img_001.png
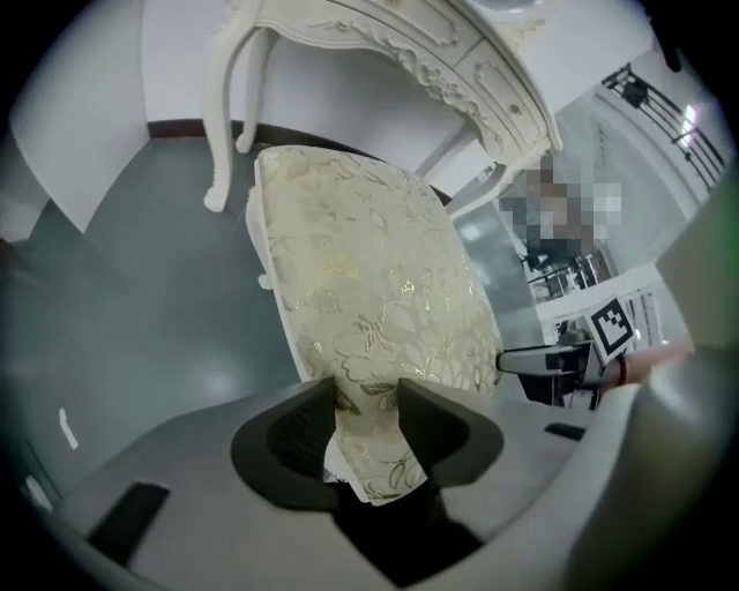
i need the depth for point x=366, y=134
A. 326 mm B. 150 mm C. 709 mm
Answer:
C
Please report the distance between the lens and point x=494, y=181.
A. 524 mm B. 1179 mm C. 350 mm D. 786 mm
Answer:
A
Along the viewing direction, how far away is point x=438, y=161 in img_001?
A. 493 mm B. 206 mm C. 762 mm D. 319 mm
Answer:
C
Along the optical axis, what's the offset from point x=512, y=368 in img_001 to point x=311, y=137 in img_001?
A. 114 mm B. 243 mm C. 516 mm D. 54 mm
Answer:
C
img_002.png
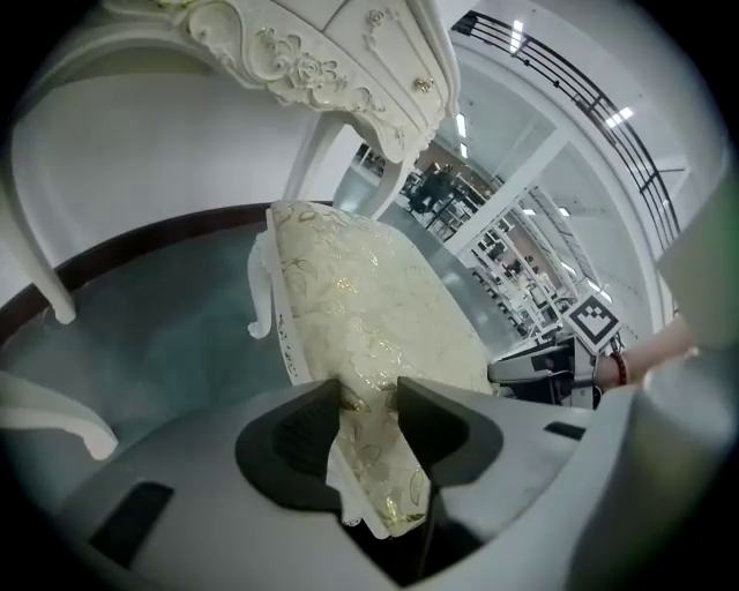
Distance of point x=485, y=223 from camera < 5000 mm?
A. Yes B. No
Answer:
A
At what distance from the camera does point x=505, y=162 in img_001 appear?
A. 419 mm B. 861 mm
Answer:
A
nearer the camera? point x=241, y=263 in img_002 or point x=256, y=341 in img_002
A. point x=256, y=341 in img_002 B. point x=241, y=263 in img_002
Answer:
A
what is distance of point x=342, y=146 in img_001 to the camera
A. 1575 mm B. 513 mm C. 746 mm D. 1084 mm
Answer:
C
